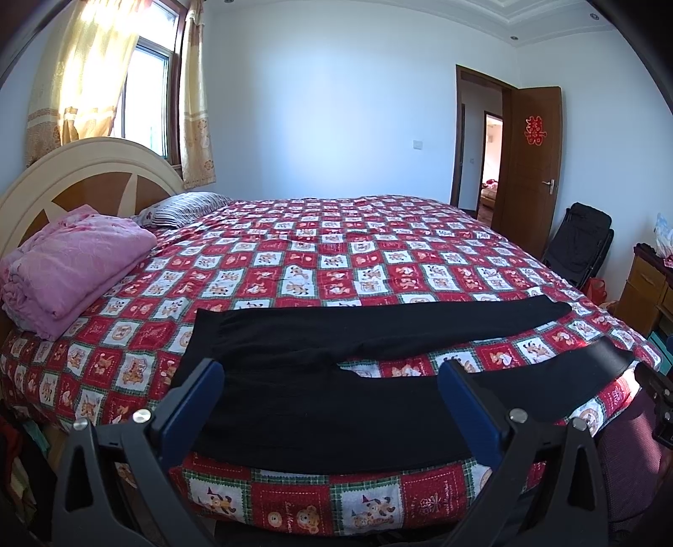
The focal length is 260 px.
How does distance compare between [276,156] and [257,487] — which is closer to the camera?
[257,487]

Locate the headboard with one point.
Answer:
[63,176]

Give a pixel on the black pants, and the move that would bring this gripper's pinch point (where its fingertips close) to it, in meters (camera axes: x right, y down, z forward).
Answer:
[336, 378], offset (0.011, 0.093, 0.212)

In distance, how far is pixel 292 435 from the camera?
277 mm

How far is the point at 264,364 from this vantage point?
361 mm

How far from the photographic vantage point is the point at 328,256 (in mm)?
764

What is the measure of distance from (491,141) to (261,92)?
3.95 meters

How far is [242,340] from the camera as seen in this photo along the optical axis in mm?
411

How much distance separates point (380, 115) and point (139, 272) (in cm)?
239.0

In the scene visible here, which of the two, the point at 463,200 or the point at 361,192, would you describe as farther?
the point at 463,200

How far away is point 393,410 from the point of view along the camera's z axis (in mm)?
303

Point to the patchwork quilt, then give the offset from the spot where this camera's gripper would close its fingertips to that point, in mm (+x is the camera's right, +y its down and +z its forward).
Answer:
[336, 251], offset (25, -143, 664)

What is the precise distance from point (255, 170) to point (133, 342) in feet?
7.44

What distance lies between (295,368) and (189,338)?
22.0cm

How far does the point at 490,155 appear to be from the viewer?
11.555 feet

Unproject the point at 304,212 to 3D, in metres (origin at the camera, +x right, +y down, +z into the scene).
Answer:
(-0.119, -0.362, 1.218)

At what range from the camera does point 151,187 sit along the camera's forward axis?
47.16 inches

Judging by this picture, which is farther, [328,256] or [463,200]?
[463,200]

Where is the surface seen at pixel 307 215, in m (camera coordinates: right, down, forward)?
(-0.098, -0.337, 1.176)

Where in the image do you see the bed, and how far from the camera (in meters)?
(294, 500), 0.222 meters

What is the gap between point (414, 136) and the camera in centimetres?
214.4
